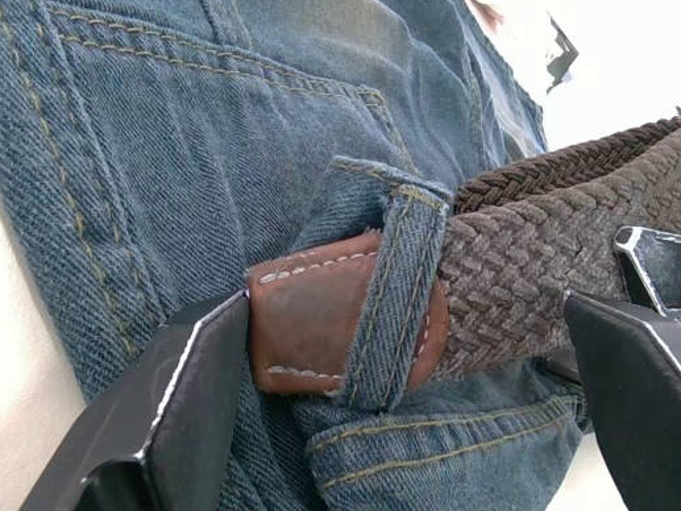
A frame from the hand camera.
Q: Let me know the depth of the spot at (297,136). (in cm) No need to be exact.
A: ~15 centimetres
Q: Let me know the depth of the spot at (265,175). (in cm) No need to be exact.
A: ~13 centimetres
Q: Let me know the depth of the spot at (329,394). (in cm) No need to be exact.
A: ~10 centimetres
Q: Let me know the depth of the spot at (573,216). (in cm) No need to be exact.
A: ~11 centimetres
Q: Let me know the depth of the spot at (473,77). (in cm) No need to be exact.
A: ~30 centimetres
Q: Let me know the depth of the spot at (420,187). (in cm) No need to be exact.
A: ~10 centimetres
